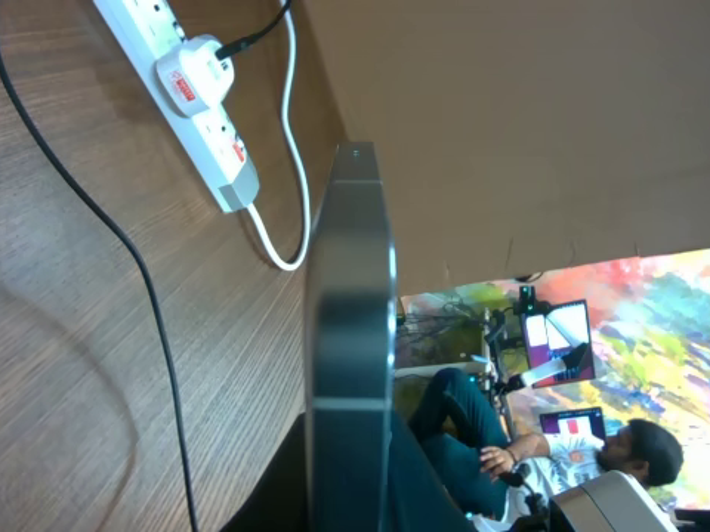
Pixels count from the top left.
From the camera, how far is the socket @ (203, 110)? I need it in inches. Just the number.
14.9
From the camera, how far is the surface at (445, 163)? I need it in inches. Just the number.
33.2
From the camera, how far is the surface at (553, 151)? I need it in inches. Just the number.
31.5
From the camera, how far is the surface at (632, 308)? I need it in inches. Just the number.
102.0
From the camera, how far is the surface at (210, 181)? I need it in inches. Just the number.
17.2
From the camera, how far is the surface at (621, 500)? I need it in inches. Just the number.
5.4
